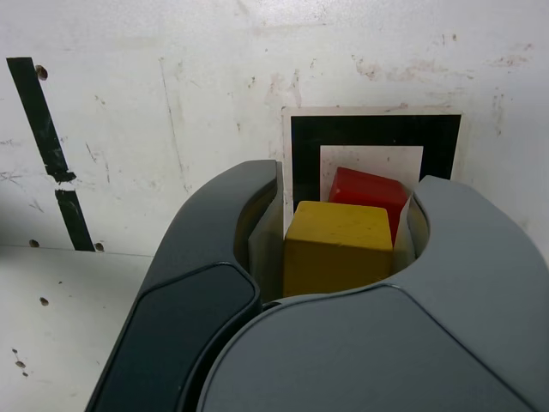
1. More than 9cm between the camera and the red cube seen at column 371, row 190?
yes
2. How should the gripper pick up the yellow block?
Grip it by opposite sides.
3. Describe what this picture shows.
A grey gripper is positioned around a yellow block, with a red block behind it and a black square outline on a scuffed white surface.
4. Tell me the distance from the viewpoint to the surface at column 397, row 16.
16.6cm
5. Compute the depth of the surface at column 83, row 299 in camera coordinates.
30.6cm
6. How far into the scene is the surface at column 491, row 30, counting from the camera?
16.1cm
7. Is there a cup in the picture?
No, there is no cup in the picture.
